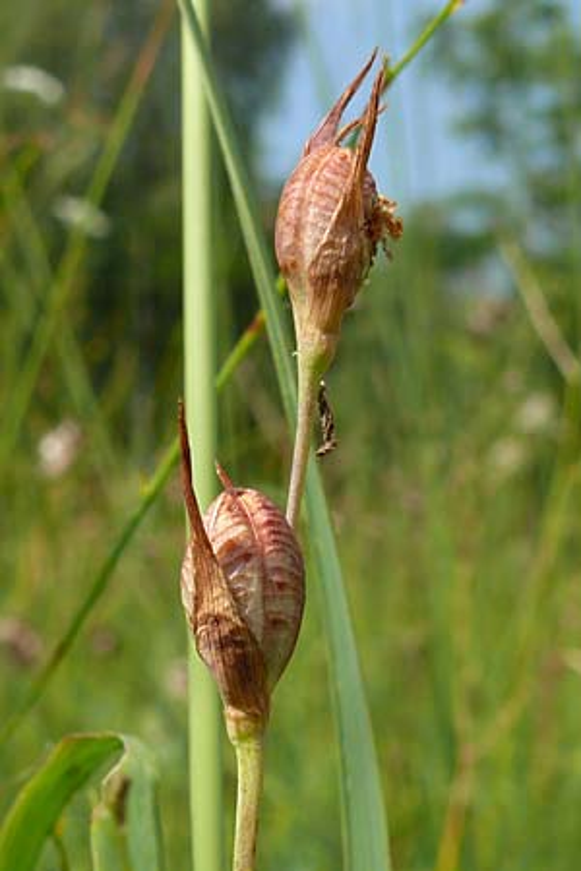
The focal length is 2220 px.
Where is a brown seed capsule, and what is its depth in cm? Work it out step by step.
Position in the image: (243, 593)
Opposite edges: (181, 411), (258, 728)
Apparent span = sqrt((258 - 181)**2 + (728 - 411)**2) = 326 px
Actual span ~ 2.7 cm
Depth = focal length * actual span / apparent span = 2220 * 2.7 / 326 = 18.4 cm
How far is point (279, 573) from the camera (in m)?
0.181
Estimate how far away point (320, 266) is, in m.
0.192
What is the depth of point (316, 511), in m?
0.208
